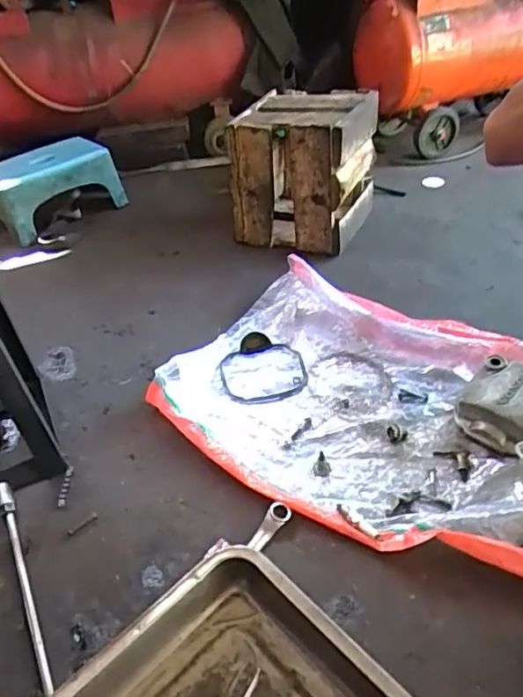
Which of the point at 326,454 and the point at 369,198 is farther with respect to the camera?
the point at 369,198

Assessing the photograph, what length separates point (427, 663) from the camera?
51.5cm

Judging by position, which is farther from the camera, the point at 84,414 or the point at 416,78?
the point at 416,78

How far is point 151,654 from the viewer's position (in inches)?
20.00

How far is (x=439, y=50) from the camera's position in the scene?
4.093 ft

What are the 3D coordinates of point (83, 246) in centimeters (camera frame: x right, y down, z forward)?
(-43.6, -24.9, 135.6)

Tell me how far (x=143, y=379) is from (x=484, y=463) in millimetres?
506

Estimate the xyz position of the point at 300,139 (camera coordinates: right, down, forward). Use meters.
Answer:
(0.068, -0.364, 0.965)

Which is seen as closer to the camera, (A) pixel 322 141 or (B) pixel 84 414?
(B) pixel 84 414

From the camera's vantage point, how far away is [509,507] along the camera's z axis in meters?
0.619

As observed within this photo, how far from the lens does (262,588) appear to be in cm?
54.5

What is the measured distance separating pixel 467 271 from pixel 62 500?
0.772 meters

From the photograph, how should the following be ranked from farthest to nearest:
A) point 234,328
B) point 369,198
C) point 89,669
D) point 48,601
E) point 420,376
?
point 369,198, point 234,328, point 420,376, point 48,601, point 89,669

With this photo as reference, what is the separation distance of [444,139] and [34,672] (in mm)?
1362

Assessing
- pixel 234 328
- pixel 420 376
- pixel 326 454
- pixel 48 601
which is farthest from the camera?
pixel 234 328

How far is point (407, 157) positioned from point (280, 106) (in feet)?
1.469

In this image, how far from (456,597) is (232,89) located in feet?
4.303

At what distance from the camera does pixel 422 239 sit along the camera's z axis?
3.605 ft

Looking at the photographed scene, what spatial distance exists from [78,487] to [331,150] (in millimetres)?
673

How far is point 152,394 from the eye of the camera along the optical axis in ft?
2.618

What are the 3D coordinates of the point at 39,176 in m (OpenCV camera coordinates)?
(-0.522, -0.404, 1.303)

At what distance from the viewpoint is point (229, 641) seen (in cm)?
53.3

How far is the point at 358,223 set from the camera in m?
1.135
